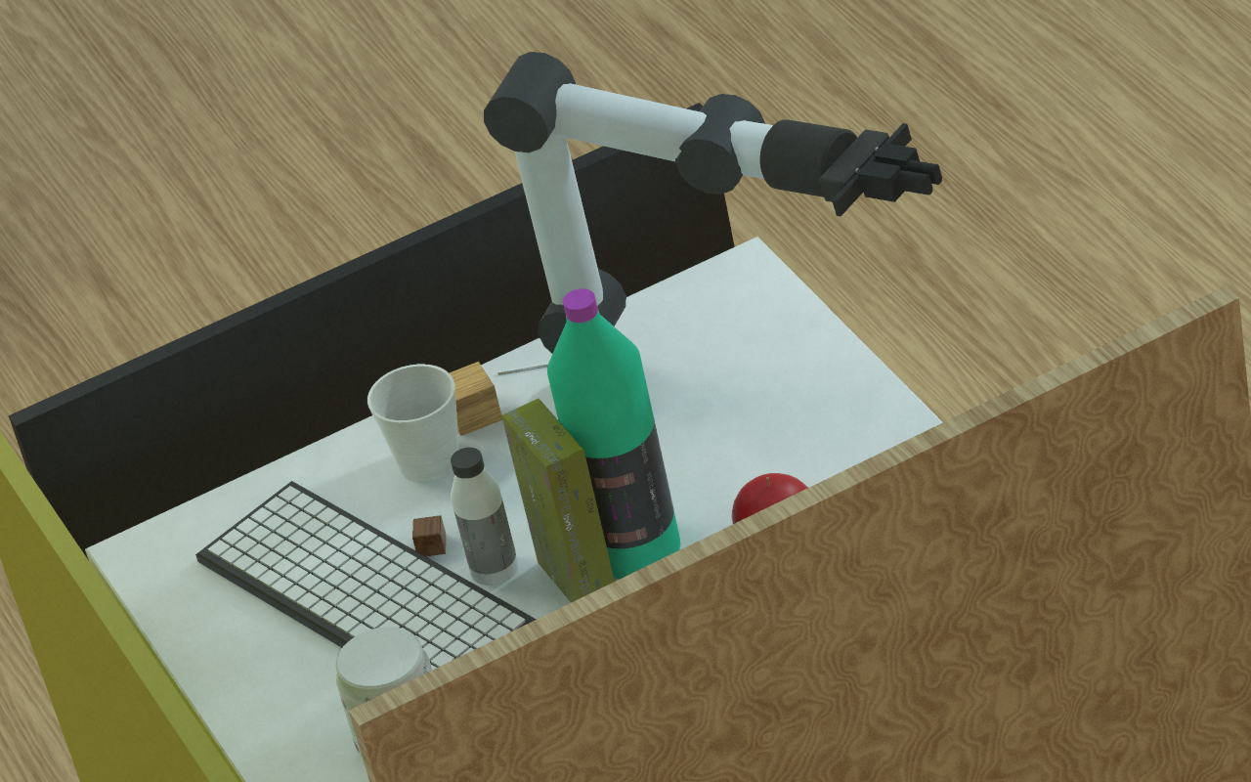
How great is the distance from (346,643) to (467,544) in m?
0.214

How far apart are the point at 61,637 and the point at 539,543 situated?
463mm

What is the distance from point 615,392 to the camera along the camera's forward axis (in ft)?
12.785

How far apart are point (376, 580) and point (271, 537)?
0.449 ft

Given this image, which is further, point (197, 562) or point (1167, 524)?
point (197, 562)

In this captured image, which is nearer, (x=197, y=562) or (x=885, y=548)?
(x=885, y=548)

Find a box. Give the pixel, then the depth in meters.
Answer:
(558,500), 3.921 meters

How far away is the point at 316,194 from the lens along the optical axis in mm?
5669

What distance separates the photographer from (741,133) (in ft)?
13.178

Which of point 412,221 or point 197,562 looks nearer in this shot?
point 197,562

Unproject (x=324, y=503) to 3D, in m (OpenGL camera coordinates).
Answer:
(-0.297, -0.111, -4.180)

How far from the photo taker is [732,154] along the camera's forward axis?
4.012m

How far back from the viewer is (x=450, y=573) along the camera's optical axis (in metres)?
4.070

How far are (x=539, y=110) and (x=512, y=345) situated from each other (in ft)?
1.709

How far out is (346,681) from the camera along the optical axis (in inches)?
151.12

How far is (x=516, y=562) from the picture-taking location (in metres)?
4.074

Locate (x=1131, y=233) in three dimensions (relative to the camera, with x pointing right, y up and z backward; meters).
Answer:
(0.634, 0.198, -5.312)

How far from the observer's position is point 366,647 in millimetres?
3867
